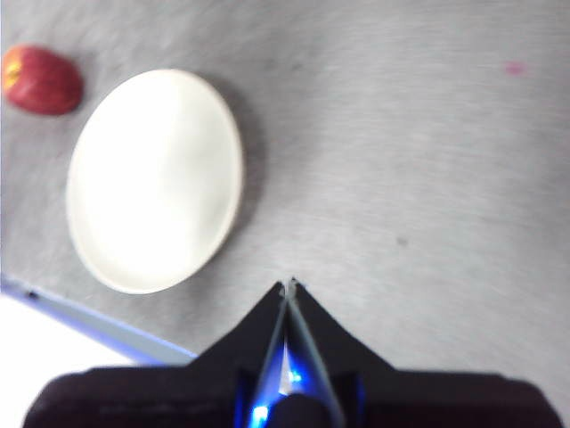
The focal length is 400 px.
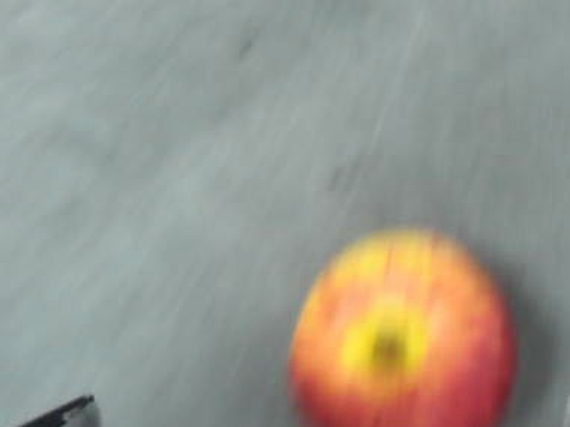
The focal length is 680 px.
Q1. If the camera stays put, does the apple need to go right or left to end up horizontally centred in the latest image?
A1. left

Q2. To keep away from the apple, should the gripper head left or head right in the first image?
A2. right

